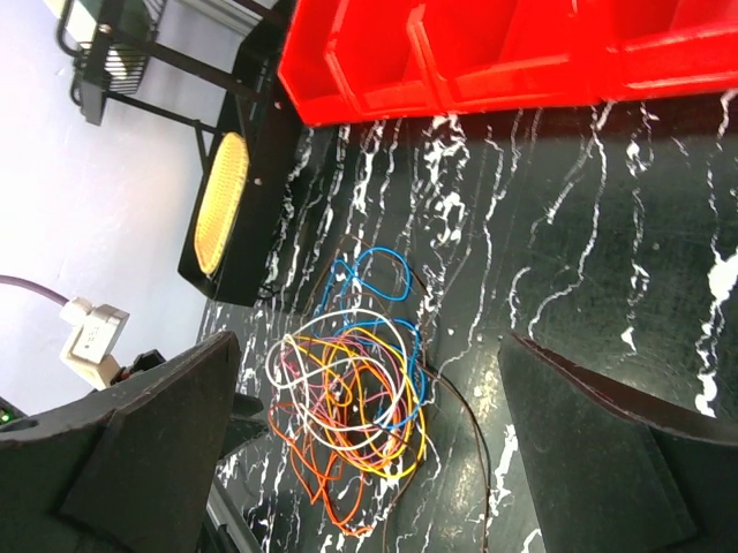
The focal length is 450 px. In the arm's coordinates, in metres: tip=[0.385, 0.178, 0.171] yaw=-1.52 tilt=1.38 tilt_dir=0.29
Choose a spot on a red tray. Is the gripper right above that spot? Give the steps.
Red tray: at (362, 60)
Where the gripper would land: (596, 387)
Offset right in the image ~ -0.124 m
Offset up in the image ~ 0.305 m
Image right, in the arm's axes = (cos(yaw), sin(yaw)) = (cos(-1.52), sin(-1.52)) = (0.051, -0.999)
Image up, in the arm's axes = (-sin(yaw), cos(yaw)) = (0.999, 0.051)
Move = offset right * image right + offset up * image up = -0.124 * (0.051, -0.999) + 0.305 * (0.999, 0.051) = (0.298, 0.139) m
New position = tip + move = (0.385, 0.178) + (0.298, 0.139) = (0.683, 0.317) m
Length of the move = sqrt(0.298**2 + 0.139**2) = 0.329 m
Lined up (within 0.02 m)? 0.329 >= 0.02, so no
